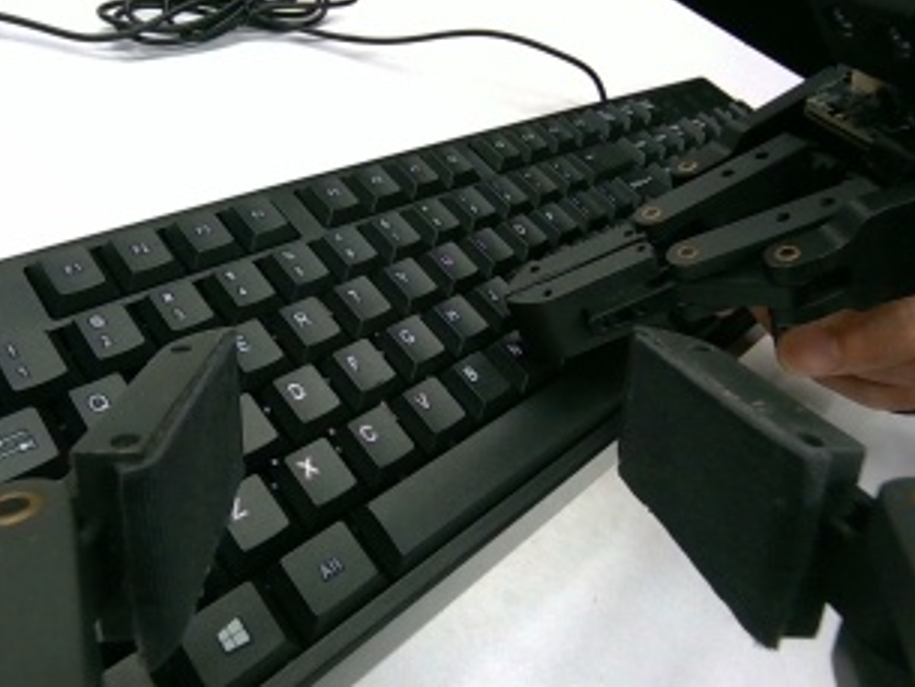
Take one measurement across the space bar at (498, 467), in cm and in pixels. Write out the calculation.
Physical span ≈ 1.6 cm
Edge pixels: (476, 435), (511, 487)
Span in pixels = √((511 - 476)² + (487 - 435)²) = 63 px
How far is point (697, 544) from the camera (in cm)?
8.3
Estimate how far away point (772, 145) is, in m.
0.187
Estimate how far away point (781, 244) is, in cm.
15.9
